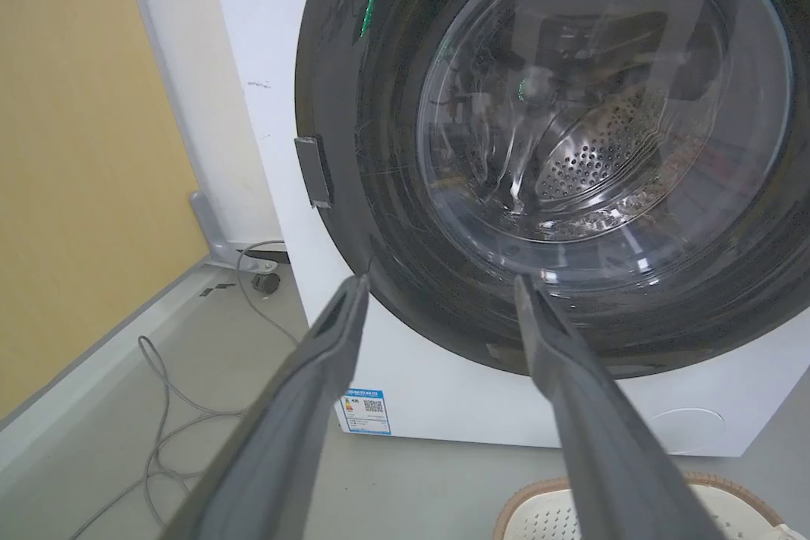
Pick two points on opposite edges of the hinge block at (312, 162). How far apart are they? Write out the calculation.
True span ≈ 6.1 cm
Edge pixels: (306, 136), (323, 207)
Span in the image = √((323 − 306)² + (207 − 136)²) = 73 px
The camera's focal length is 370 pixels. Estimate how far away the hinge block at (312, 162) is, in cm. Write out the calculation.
Distance from the camera = focal length × true span / span in the image = 370 × 6.1 / 73 = 30.9 cm
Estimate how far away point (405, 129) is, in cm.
32.5
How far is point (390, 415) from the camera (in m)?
0.55
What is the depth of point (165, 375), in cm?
75.5
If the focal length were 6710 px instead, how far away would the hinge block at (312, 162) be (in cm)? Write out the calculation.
Distance from the camera = focal length × true span / span in the image = 6710 × 6.1 / 73 = 560.7 cm
